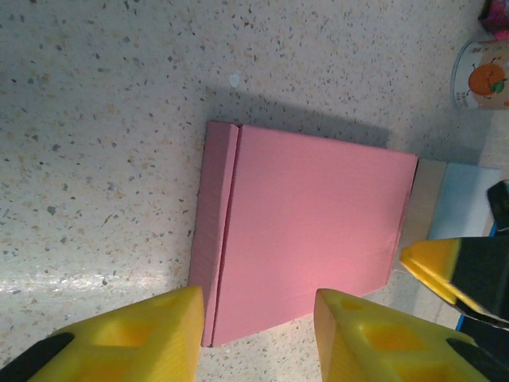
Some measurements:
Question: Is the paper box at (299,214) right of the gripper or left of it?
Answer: right

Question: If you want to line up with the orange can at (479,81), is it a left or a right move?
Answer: right

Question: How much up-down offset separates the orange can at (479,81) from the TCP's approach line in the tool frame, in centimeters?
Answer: up: 2.8cm

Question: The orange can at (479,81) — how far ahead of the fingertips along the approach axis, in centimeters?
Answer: ~27.9cm

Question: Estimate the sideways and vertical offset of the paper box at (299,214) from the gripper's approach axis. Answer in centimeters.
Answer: right: 2.5cm and down: 3.0cm

